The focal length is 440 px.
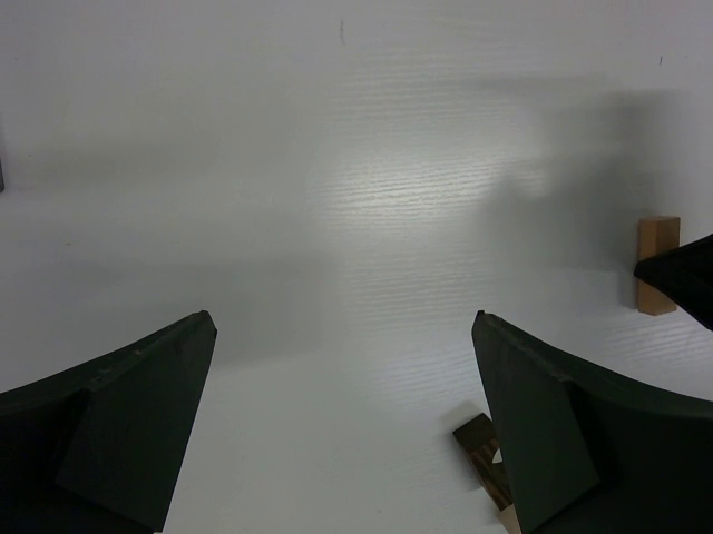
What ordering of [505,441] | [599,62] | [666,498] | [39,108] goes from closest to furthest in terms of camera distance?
1. [666,498]
2. [505,441]
3. [39,108]
4. [599,62]

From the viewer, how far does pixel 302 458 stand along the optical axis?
31.3 cm

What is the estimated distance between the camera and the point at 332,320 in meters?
0.301

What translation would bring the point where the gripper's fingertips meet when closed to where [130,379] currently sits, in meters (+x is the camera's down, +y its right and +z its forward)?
(0.006, -0.043, -0.055)

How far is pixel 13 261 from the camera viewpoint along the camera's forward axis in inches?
10.08

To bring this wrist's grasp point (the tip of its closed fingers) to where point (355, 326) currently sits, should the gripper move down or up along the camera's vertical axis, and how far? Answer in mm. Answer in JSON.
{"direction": "down", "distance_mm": 23}

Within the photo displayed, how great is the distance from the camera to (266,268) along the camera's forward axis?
286 millimetres

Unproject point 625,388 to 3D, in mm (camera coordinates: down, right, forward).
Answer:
(22, 49, 80)

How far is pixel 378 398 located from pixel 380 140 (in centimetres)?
18.2

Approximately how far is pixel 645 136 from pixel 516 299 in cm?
15.6

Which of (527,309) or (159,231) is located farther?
(527,309)

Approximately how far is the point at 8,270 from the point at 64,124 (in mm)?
93

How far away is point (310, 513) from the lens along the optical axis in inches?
12.67

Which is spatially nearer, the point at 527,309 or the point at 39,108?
the point at 39,108

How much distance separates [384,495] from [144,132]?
304mm

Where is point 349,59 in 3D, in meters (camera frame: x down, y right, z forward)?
(-0.131, -0.007, 0.274)

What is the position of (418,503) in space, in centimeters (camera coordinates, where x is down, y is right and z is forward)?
(18.5, 4.5, 33.9)

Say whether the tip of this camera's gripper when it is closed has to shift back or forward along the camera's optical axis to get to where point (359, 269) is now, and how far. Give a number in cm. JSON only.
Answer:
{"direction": "forward", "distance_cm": 14.9}

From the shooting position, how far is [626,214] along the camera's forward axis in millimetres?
332

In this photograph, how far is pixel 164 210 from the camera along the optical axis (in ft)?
0.879

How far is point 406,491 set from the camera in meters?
0.335

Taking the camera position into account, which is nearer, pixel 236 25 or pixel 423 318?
pixel 236 25

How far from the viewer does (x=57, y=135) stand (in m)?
0.250

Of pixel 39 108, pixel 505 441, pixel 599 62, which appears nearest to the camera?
pixel 505 441

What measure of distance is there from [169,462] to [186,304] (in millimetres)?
179

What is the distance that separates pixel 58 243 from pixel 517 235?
0.988 ft

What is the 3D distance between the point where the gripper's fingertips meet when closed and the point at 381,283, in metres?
0.155
